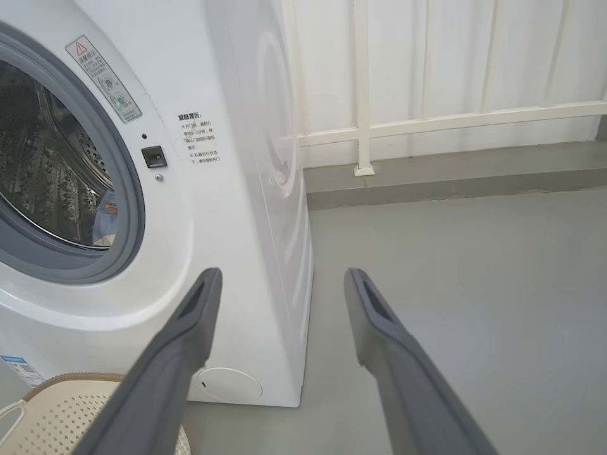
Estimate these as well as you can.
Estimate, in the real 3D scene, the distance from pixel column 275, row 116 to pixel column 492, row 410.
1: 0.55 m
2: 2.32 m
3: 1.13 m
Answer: 1
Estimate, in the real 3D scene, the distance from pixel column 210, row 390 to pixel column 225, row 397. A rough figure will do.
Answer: 0.03 m
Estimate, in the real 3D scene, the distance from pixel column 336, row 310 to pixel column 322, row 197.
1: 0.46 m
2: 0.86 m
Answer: 1
